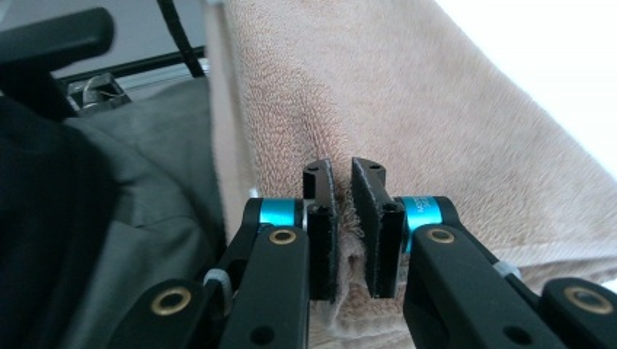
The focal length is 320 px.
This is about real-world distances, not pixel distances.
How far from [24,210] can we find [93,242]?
0.166ft

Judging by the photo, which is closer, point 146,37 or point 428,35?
point 428,35

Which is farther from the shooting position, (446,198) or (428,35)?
(428,35)

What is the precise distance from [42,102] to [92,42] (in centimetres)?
11.9

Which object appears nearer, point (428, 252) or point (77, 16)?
point (428, 252)

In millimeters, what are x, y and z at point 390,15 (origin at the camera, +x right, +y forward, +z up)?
(65, 248, 125)

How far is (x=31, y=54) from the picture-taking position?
1.170 ft

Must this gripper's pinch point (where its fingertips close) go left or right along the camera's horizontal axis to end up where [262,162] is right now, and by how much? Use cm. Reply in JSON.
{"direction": "left", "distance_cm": 3.1}

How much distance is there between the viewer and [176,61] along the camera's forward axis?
1334 millimetres

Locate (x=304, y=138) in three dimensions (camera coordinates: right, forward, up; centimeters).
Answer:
(-0.2, 16.2, 1.8)

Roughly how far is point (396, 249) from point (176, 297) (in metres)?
0.052

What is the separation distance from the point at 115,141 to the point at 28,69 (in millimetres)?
155

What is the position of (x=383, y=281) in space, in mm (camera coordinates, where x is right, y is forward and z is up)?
(20, 83, -28)

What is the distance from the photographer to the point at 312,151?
156mm

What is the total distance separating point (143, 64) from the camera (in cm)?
130.7

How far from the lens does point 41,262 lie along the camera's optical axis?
205 millimetres

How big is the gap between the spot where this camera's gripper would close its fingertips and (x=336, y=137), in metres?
0.058

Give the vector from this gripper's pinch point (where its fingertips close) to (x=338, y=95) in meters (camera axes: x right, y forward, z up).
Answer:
(0.009, 0.075, 0.053)

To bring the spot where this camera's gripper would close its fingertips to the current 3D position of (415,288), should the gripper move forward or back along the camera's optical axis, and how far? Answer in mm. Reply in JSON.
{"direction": "back", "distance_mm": 42}

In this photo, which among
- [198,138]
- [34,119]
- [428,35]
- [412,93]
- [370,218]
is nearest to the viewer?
[370,218]

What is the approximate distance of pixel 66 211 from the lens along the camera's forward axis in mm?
233

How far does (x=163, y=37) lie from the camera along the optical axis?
141.6 cm

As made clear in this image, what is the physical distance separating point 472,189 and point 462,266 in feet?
0.361

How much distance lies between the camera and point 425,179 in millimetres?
162

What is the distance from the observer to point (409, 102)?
194 mm

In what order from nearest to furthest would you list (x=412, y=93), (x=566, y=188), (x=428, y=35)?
1. (x=566, y=188)
2. (x=412, y=93)
3. (x=428, y=35)

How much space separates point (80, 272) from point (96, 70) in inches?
52.75
